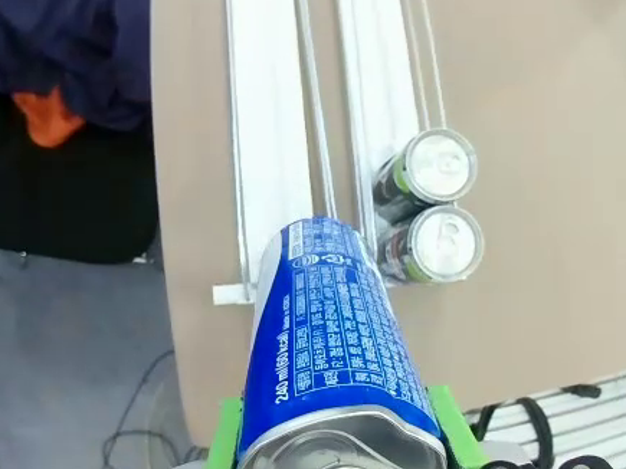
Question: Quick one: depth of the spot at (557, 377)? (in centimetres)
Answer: 50.9

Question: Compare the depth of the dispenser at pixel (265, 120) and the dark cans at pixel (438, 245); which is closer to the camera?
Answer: dark cans

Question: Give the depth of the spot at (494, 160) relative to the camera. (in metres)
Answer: 0.528

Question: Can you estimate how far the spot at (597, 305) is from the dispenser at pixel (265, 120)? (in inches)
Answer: 16.2

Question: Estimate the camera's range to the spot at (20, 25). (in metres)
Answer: 0.787

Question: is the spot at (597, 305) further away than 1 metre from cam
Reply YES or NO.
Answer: NO.

